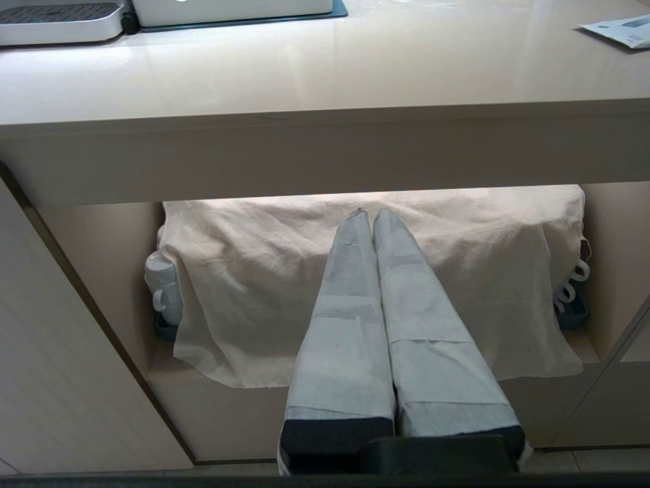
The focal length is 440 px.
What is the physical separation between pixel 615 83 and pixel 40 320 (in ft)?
2.518

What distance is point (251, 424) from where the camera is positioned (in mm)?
878

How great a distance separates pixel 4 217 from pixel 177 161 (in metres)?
0.216

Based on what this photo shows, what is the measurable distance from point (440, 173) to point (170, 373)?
58.6 cm

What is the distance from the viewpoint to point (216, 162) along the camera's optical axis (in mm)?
458

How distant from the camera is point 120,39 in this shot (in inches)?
23.75

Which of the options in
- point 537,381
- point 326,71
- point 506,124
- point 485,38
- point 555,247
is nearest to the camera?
point 506,124

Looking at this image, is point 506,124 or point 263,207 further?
point 263,207

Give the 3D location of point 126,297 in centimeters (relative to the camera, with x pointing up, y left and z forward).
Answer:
(-8.5, 31.5, 70.3)

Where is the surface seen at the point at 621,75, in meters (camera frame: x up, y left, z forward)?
(0.174, -0.308, 0.446)

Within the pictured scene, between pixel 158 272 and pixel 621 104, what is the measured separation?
26.08 inches

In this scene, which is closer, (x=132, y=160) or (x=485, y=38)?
(x=132, y=160)

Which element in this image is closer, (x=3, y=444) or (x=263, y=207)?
(x=263, y=207)

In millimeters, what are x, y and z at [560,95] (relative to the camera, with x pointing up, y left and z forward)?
(144, -228, 418)

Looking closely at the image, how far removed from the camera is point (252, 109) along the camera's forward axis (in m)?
0.422

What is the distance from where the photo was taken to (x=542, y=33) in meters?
0.550

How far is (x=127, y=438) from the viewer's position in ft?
2.906

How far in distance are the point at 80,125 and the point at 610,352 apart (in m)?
0.837

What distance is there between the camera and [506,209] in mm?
720

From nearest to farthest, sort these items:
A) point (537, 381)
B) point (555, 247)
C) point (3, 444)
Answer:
point (555, 247), point (537, 381), point (3, 444)

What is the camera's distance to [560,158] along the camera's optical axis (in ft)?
1.496

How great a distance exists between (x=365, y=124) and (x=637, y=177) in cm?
31.7

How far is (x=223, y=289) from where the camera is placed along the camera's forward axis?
2.451 ft
